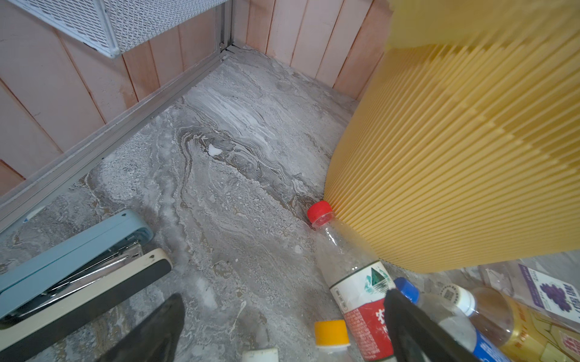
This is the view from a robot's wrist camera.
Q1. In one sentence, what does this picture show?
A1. It shows a grey marbled surface with a stapler, several plastic bottles and a large yellow ridged sheet, seen from a gripper's camera.

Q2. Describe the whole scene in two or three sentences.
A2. A grey, marble-patterned surface is bordered at the back by pinkish wood-look panels. A stapler with a light blue top lies on the left, while several plastic bottles are gathered at the lower right beneath a large yellow ridged sheet. Dark, blurry gripper fingers show at the bottom edge, and part of a white perforated object is visible at the top left.

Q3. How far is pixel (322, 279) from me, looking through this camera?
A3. 24.8 cm

